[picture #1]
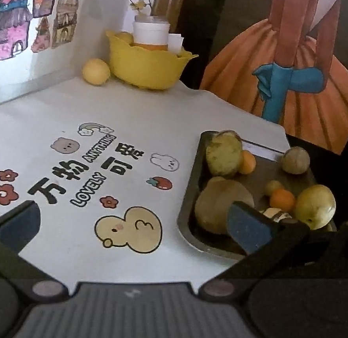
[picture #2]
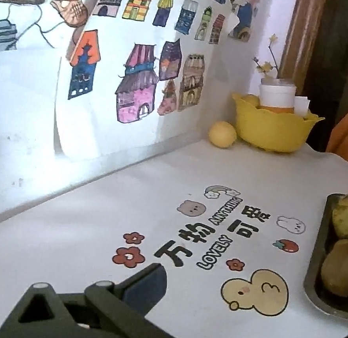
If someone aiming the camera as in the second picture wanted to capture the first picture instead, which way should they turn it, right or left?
right
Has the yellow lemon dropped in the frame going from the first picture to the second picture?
yes
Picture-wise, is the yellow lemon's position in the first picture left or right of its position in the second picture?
left
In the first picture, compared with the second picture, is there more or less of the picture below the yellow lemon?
more
